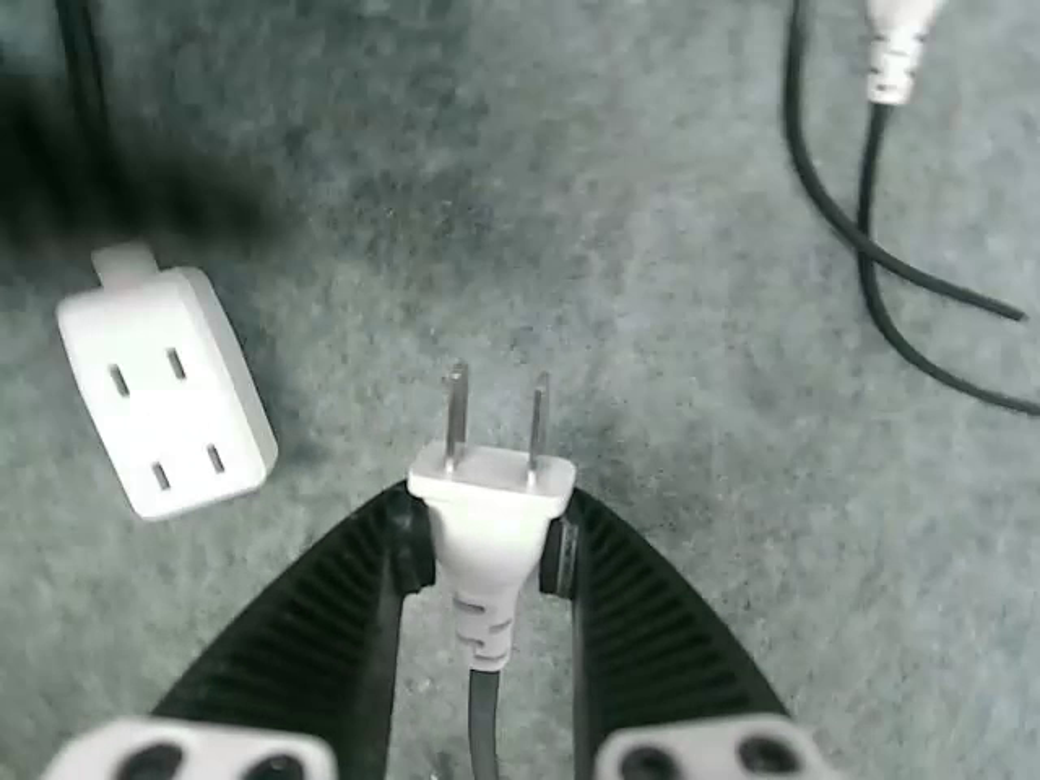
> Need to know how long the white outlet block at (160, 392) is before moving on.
Roughly 6.4 cm at its longest.
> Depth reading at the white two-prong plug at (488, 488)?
Looks like 11.7 cm.
